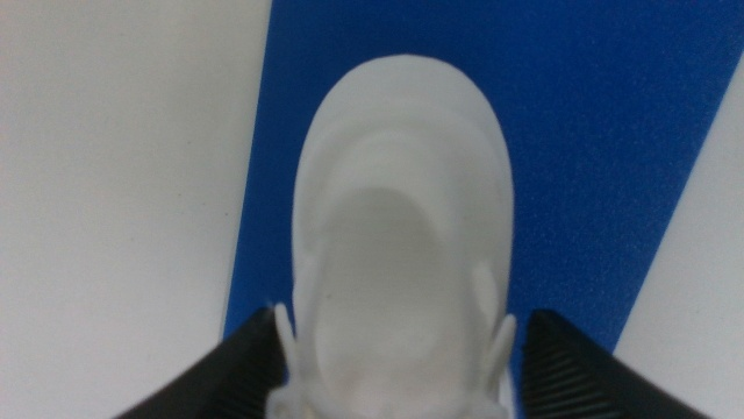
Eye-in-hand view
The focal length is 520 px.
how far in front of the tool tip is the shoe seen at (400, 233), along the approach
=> 2.7 cm.
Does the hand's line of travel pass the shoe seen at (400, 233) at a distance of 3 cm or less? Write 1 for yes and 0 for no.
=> 1
